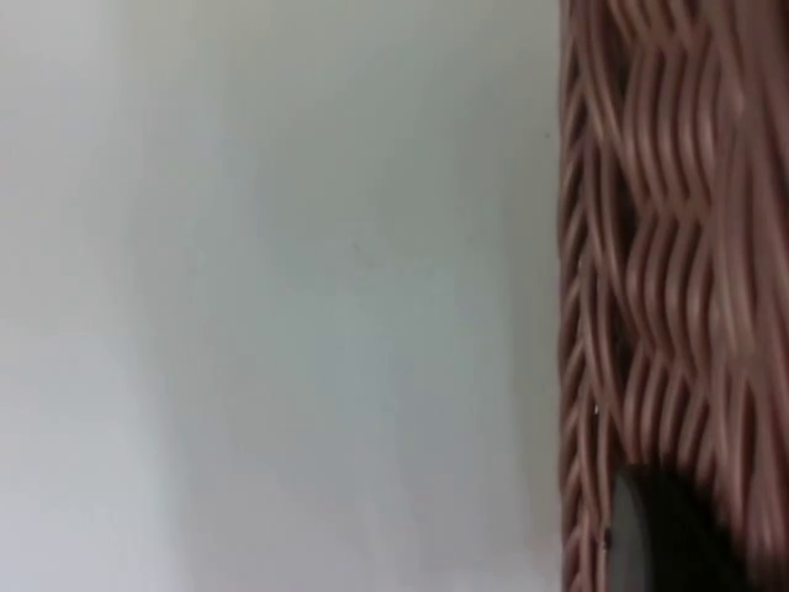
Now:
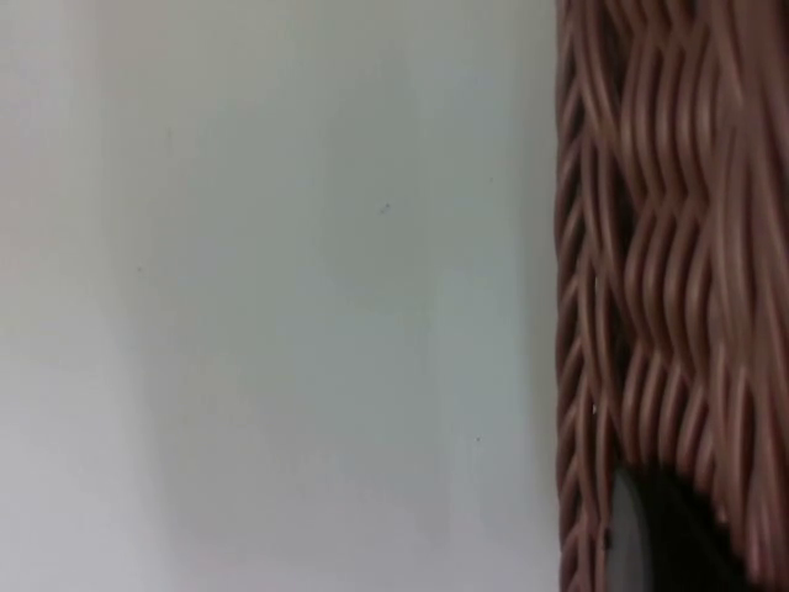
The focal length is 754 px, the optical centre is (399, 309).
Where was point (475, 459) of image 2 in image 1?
out of view
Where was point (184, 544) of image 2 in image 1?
out of view
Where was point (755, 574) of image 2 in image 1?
on the gripper
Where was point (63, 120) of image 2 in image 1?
out of view
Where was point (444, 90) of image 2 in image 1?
out of view
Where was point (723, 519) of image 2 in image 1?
on the gripper
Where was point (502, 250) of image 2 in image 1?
out of view
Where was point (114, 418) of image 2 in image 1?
out of view
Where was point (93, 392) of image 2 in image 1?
out of view
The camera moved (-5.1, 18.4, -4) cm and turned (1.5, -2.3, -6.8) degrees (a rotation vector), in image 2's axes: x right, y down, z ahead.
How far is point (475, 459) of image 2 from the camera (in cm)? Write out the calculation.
In image 1: out of view, so can't triangulate
Estimated depth ≈ 27.7 cm
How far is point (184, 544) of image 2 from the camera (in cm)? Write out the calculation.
In image 1: out of view, so can't triangulate
Estimated depth ≈ 24.3 cm
